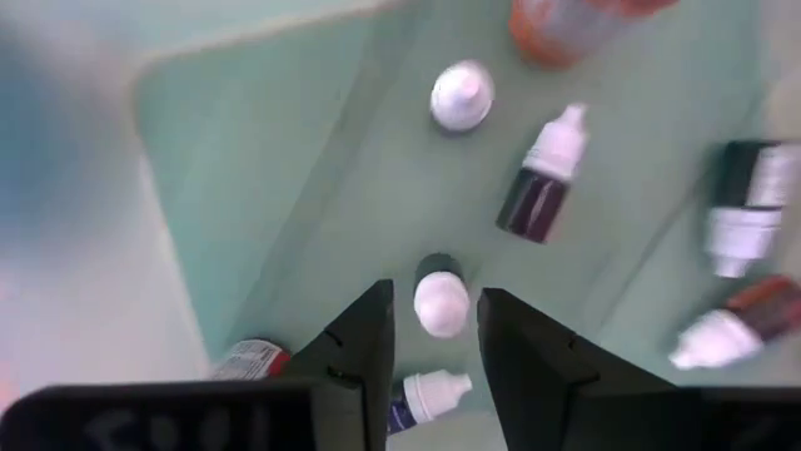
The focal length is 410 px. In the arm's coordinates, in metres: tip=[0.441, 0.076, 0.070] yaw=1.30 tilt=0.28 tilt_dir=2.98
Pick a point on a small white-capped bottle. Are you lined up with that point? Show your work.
Small white-capped bottle: pixel (441, 298)
Spot straight below the gripper: (438, 288)
Error right in the image ~ 0.001 m
Error up in the image ~ -0.003 m
Image right, in the arm's axes = (cos(yaw), sin(yaw)) = (cos(1.30), sin(1.30)) = (0.267, 0.964)
Image up, in the arm's axes = (-sin(yaw), cos(yaw)) = (-0.964, 0.267)
Move = error right * image right + error up * image up = 0.001 * (0.267, 0.964) + (-0.003) * (-0.964, 0.267) = (0.003, 0.000) m
New position = tip + move = (0.441, 0.076) + (0.003, 0.000) = (0.444, 0.076) m
Distance to move = sqrt(0.003**2 + 0.000**2) = 0.003 m
Lined up (within 0.02 m)? 0.003 < 0.02, so yes
